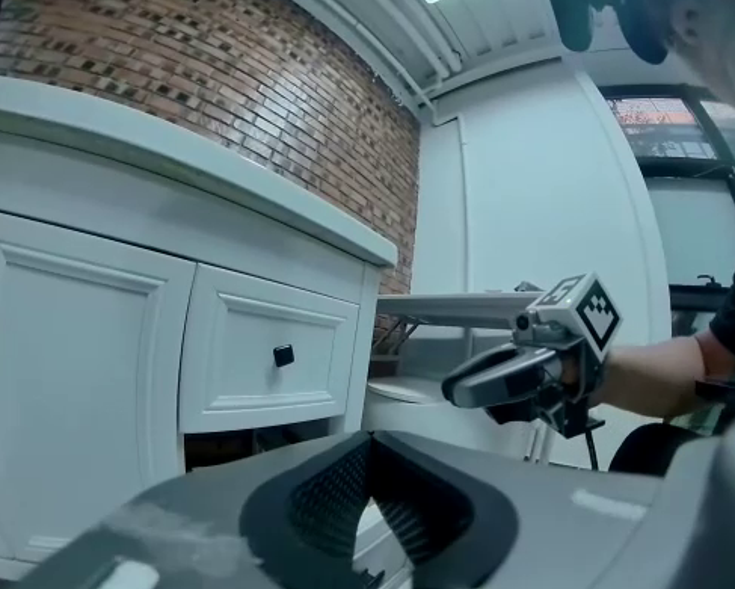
[request] closer to camera: the point at (x=430, y=112) or the point at (x=236, y=240)? Format: JSON
[reply] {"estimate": "point at (x=236, y=240)"}
[request] What is the distance between the camera and the point at (x=480, y=206) in cm? Format: JSON
[reply] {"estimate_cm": 119.2}
[request] The point at (x=432, y=446) and the point at (x=236, y=172): which is further from the camera? Format: JSON
[reply] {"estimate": "point at (x=236, y=172)"}
[request] What's the camera's distance to the point at (x=530, y=320) in cm? Format: JSON
[reply] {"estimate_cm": 21.8}
[request] What's the range from the camera to the point at (x=509, y=280) in cm? Format: JSON
[reply] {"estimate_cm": 104.0}
[request] If you measured straight from the point at (x=432, y=446) to the point at (x=530, y=320) with a ruler, what would you get in cm? Format: JSON
[reply] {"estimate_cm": 20.3}
[request] need distance the point at (x=236, y=240) to the point at (x=509, y=280)
Use cm. Format: JSON
[reply] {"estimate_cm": 116.4}
